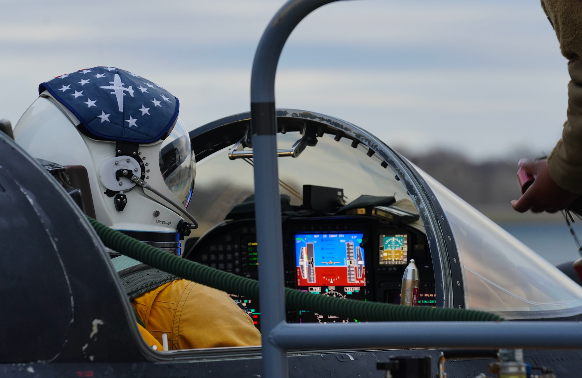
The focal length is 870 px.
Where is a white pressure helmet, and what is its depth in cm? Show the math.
Location: (117, 150)
Edges: (50, 81), (190, 227)
Size in pixels = sqrt((190 - 50)^2 + (227 - 81)^2) = 202 px
Physical size ≈ 37.5 cm
Distance = focal length * physical size / size in pixels = 870 * 37.5 / 202 = 161.5 cm
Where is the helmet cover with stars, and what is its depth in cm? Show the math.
Location: (115, 104)
Edges: (42, 83), (174, 120)
Size in pixels = sqrt((174 - 42)^2 + (120 - 83)^2) = 137 px
Physical size ≈ 25.6 cm
Distance = focal length * physical size / size in pixels = 870 * 25.6 / 137 = 162.6 cm
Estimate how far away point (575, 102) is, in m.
1.13
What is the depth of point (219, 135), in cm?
235.9
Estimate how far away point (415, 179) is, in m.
1.76
